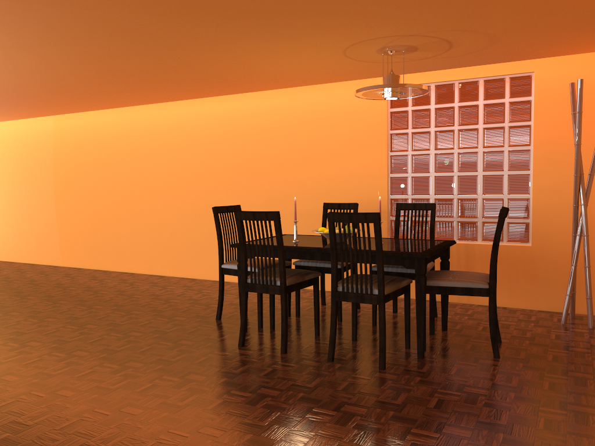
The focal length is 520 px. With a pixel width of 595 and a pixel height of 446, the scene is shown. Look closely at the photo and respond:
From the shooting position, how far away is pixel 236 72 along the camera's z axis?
139 inches

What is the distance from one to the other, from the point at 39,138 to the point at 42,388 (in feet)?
15.2

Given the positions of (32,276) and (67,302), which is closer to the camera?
(67,302)

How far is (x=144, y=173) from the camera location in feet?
18.0

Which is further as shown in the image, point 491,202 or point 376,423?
point 491,202

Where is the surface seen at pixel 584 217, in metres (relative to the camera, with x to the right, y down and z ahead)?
(1.84, -0.04, 3.31)

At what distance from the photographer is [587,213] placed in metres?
3.57

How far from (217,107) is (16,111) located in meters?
2.04

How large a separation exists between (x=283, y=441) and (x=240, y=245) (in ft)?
4.29

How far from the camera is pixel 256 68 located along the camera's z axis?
3399mm

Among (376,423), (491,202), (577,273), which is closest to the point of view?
(376,423)

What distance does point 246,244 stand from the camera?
10.6ft

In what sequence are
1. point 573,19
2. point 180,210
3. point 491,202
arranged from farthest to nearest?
point 180,210 > point 491,202 > point 573,19

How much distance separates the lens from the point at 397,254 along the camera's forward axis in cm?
274

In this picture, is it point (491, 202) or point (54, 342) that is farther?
point (491, 202)

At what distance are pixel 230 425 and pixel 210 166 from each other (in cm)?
337

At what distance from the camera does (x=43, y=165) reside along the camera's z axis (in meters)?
6.25

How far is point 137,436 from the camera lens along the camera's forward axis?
6.42ft

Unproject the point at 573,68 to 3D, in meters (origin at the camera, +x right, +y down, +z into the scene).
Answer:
(1.90, -1.06, 3.54)

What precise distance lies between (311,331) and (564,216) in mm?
1967

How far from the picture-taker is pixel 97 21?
239cm

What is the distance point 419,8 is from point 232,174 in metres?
2.95

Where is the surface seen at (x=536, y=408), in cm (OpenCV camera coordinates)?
(99, 77, 214)
